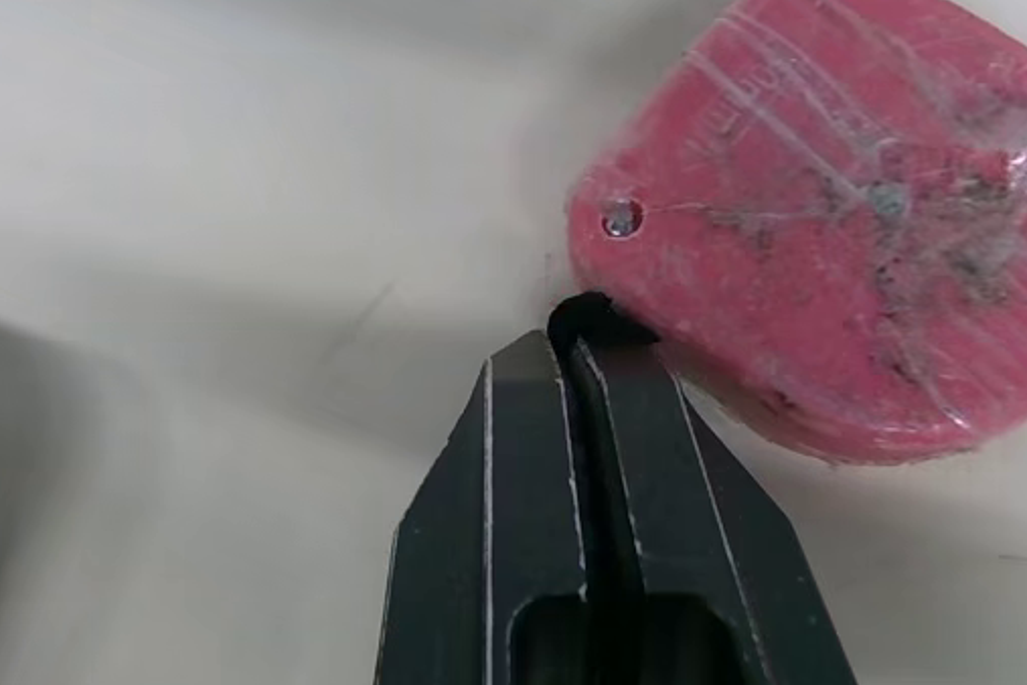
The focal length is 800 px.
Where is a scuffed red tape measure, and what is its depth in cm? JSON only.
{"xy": [859, 209], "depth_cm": 9.1}
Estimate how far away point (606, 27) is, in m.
0.116
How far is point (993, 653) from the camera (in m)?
0.088
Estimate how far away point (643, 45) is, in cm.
11.5
